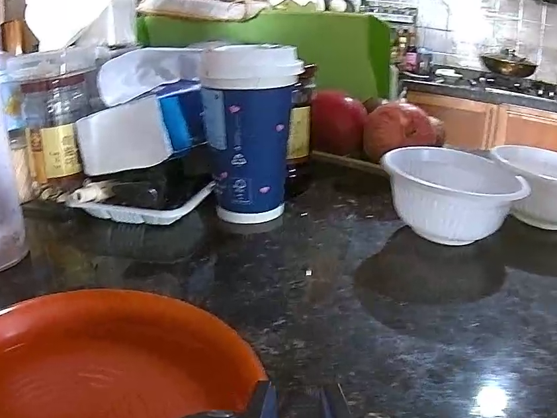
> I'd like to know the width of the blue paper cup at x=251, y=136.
Something like 7.3 centimeters.
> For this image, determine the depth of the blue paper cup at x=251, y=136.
Roughly 40.7 centimeters from the viewpoint.
